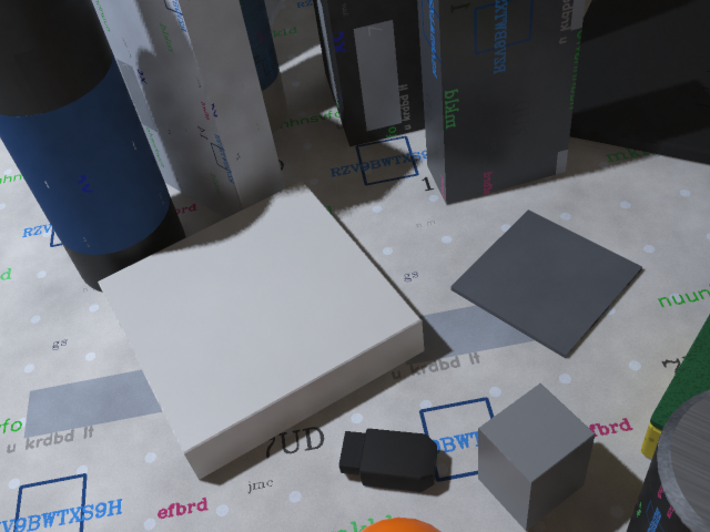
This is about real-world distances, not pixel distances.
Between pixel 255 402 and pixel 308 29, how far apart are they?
39.1 centimetres

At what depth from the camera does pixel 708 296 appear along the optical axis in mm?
476

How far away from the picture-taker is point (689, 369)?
405 mm

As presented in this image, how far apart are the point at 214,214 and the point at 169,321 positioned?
0.395 ft

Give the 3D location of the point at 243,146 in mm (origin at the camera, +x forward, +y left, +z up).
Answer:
(504, 70, 75)

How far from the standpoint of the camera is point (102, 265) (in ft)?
1.66

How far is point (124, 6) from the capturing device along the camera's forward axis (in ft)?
1.50

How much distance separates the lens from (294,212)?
51.4 centimetres

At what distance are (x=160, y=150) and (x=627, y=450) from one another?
35.4 centimetres

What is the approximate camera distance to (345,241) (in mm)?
493

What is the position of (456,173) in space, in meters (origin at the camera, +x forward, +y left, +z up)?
(0.527, -0.066, 0.060)

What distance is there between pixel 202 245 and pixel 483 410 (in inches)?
7.82

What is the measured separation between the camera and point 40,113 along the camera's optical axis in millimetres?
414

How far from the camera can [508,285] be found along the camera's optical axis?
49.3cm

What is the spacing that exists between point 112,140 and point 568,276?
0.912 feet

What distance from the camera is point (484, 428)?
0.38 m

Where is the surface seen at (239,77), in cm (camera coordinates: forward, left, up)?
(47.4, 6.8, 11.1)

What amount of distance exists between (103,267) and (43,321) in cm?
5.7
